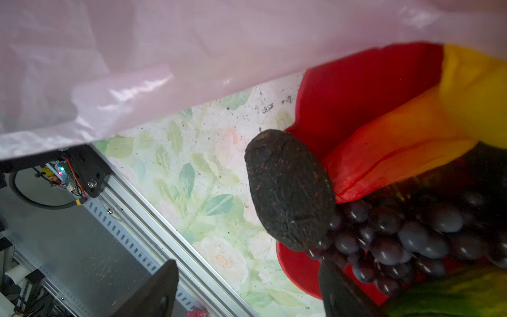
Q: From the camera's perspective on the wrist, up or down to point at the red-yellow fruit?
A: up
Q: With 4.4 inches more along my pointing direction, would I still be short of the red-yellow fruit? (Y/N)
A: N
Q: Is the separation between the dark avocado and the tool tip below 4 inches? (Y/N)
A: Y
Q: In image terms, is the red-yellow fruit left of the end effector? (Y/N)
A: N
